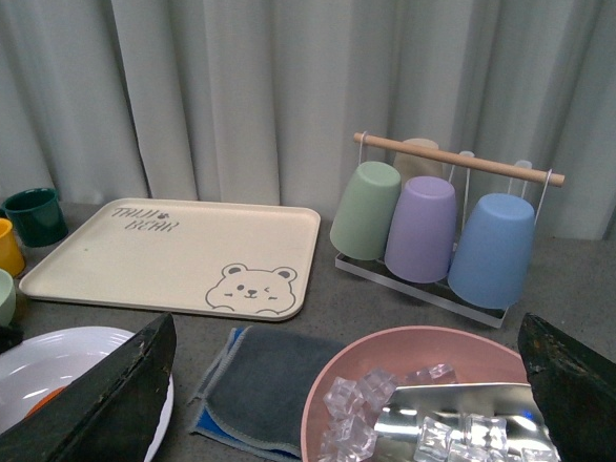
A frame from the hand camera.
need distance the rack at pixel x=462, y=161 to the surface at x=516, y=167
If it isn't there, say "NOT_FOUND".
I'd say 6.0 centimeters.
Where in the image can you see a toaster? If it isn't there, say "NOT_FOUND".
NOT_FOUND
